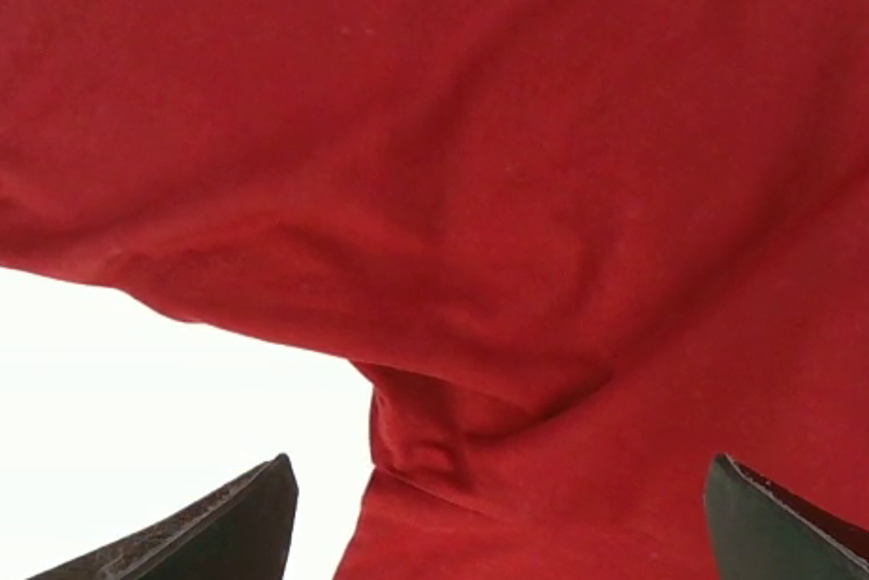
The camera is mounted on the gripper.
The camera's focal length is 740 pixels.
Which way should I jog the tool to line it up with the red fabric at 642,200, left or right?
Pretty sure it's right.

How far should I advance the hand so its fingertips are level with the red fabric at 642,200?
Roughly 13.0 centimeters.

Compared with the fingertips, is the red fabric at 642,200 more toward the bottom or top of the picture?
The red fabric at 642,200 is closer to the top edge than the fingertips.

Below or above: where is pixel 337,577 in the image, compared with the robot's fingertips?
In the image, pixel 337,577 is below the robot's fingertips.

